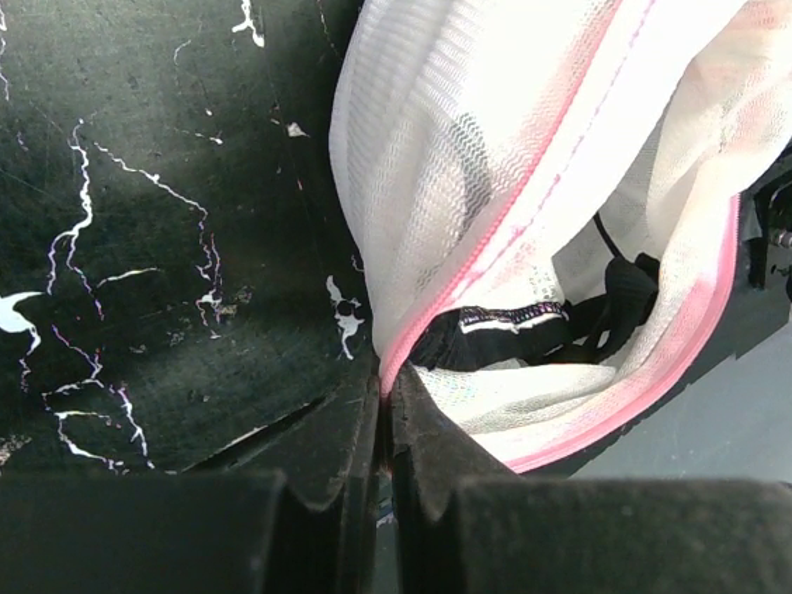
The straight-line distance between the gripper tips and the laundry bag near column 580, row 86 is 77 mm.
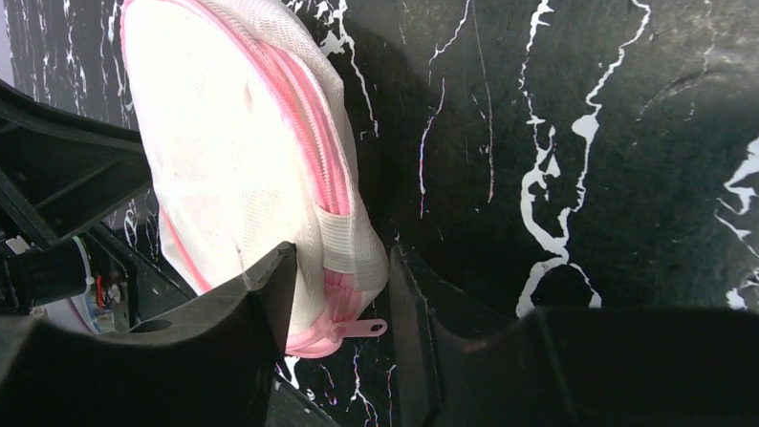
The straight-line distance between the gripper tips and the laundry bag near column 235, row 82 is 67 mm.
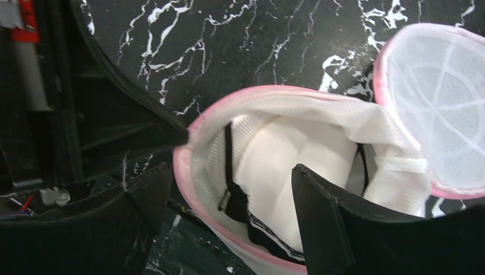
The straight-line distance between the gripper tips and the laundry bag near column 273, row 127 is 91 mm.
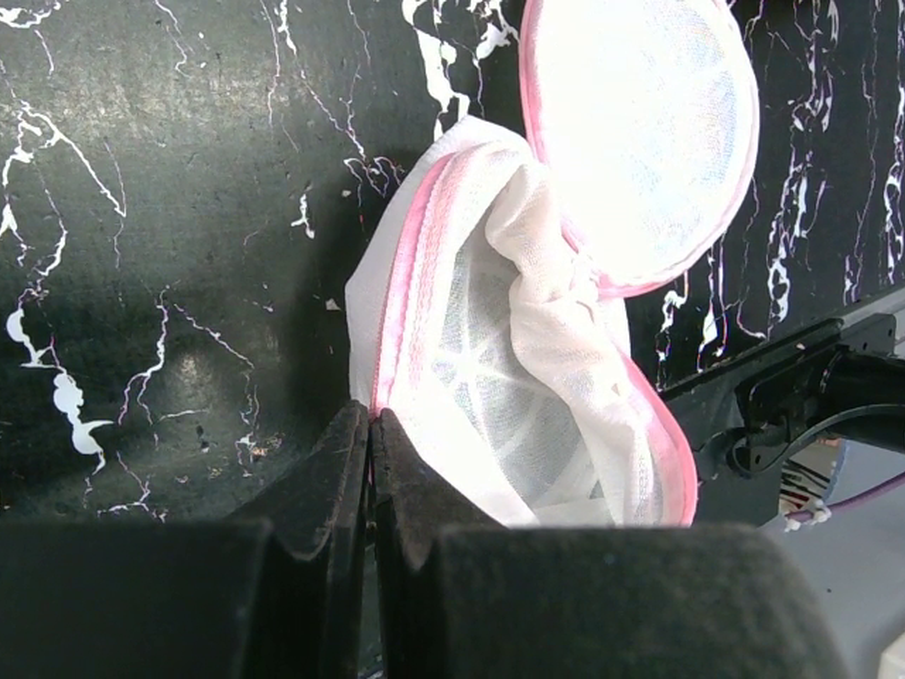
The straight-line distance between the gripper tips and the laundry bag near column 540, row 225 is 127 mm.
